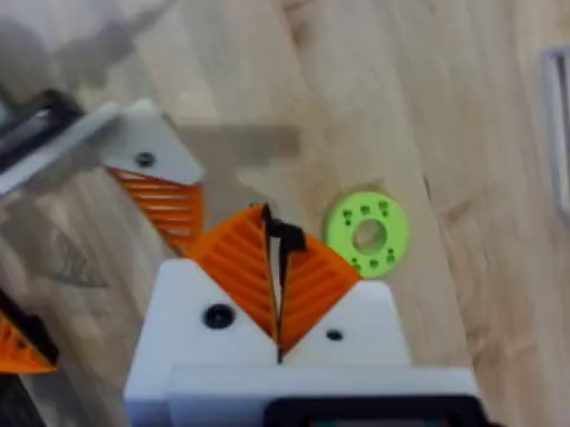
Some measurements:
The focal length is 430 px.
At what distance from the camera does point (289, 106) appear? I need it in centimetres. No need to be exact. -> 42
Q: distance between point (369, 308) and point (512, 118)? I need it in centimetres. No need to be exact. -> 41
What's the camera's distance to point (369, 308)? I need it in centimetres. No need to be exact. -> 15
